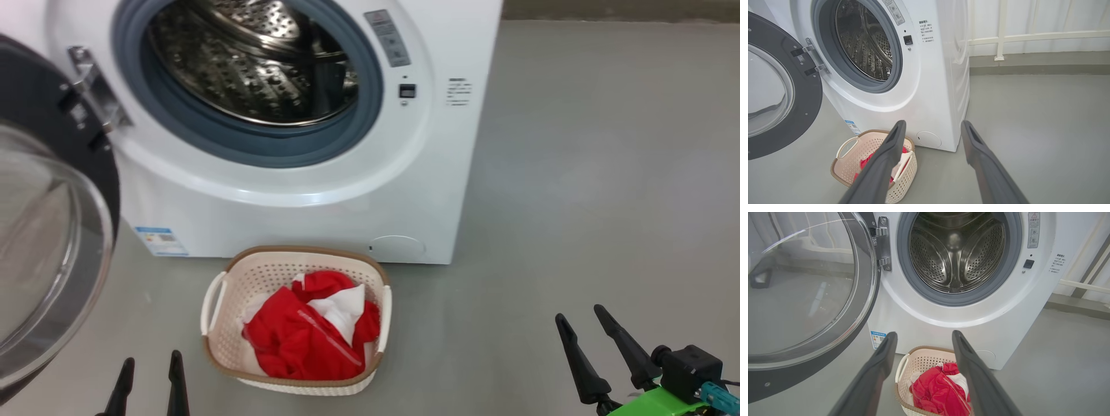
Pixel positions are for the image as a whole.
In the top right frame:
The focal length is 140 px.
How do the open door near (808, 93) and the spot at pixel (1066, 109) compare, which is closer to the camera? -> the open door near (808, 93)
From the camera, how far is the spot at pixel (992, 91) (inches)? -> ~38.3 in
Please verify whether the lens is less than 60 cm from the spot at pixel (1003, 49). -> no
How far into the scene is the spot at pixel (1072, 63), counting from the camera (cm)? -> ~92.5 cm
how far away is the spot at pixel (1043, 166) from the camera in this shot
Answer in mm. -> ~511 mm
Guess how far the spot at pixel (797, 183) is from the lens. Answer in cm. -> ~66.5 cm
